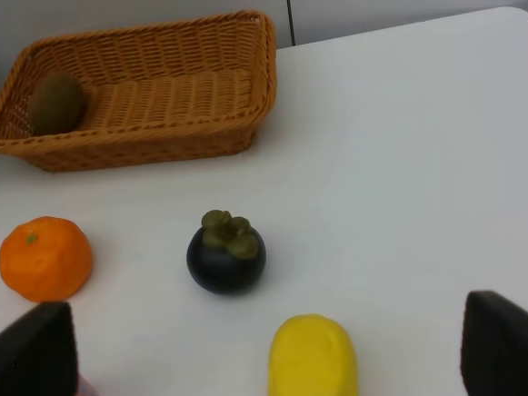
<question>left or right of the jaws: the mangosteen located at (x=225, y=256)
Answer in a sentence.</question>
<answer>Horizontally, the mangosteen located at (x=225, y=256) is offset from the gripper to the left.</answer>
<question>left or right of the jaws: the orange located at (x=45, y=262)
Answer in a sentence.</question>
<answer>Horizontally, the orange located at (x=45, y=262) is offset from the gripper to the left.</answer>
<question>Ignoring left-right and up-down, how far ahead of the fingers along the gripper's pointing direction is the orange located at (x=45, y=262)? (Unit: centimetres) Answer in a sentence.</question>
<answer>Only counting the approach direction, the orange located at (x=45, y=262) is forward of the fingertip plane by 28.6 cm.</answer>
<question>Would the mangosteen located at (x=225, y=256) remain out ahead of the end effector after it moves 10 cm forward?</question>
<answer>yes</answer>
